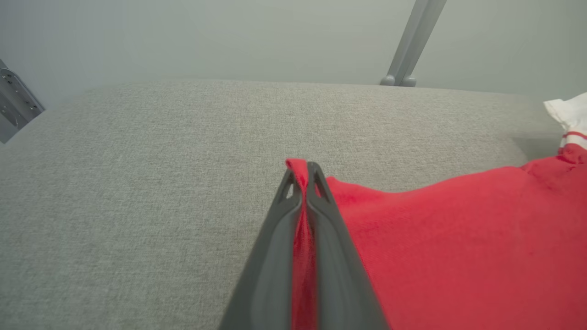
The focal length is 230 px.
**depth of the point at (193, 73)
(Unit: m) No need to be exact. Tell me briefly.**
Roughly 0.55 meters from the viewpoint.

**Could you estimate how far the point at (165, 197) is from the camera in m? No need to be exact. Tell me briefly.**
Looks like 0.17 meters.

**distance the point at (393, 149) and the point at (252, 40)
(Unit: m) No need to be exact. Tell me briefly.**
They're about 0.44 meters apart.

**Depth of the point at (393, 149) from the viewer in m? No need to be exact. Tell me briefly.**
Somewhere near 0.21 meters.

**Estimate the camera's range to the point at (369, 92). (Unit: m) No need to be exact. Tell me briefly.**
Maybe 0.30 meters.

